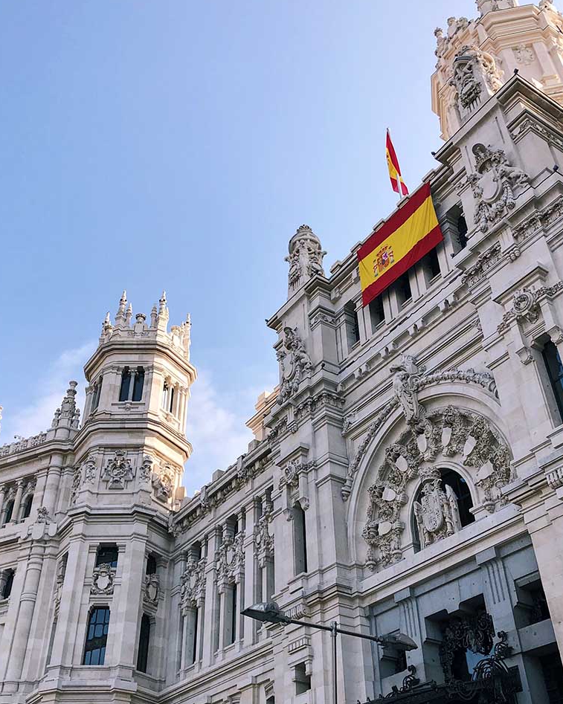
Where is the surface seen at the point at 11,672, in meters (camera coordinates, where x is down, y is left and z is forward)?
(16.28, 13.71, 40.10)

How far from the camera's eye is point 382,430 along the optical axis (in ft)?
95.2

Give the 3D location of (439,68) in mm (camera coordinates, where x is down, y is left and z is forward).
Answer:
(-18886, -10475, 53641)

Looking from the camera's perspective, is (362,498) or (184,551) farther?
(184,551)

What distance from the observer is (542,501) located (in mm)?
20335

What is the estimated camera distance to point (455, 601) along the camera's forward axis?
77.9 ft

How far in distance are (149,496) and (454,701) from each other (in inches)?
966

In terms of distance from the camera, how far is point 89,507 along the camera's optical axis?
139 feet

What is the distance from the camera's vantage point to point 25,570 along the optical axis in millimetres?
43730

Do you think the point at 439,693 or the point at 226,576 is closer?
the point at 439,693

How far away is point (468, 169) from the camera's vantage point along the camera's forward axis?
28836 mm

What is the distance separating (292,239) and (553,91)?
50.2 ft

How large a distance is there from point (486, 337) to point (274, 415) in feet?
39.1

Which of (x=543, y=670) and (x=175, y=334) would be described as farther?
(x=175, y=334)

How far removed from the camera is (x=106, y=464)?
1770 inches

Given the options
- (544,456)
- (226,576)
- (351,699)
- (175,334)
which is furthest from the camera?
(175,334)

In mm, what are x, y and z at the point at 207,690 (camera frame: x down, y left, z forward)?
(14965, 3289, 35104)

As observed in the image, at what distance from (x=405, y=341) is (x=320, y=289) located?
714 cm

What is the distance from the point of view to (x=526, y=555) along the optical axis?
22.0m

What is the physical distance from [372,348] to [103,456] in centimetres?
2051

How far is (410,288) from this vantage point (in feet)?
103

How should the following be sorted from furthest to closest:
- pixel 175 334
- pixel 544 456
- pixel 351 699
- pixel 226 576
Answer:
pixel 175 334, pixel 226 576, pixel 351 699, pixel 544 456

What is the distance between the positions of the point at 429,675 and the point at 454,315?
1166 centimetres
